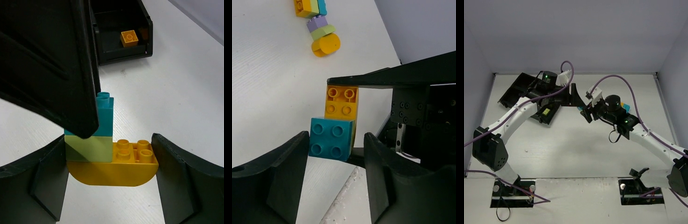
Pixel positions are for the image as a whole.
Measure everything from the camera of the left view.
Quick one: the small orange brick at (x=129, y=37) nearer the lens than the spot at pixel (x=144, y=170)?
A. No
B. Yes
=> A
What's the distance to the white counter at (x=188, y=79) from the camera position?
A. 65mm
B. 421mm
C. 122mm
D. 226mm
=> B
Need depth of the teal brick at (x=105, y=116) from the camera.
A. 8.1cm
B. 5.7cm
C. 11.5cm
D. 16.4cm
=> C
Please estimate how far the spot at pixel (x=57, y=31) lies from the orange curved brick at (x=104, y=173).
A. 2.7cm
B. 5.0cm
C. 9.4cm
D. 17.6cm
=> C
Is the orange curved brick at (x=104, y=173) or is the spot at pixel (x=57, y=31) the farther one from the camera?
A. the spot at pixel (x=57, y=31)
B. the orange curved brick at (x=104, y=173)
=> B
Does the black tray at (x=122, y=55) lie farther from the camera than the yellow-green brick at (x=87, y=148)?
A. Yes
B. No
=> A
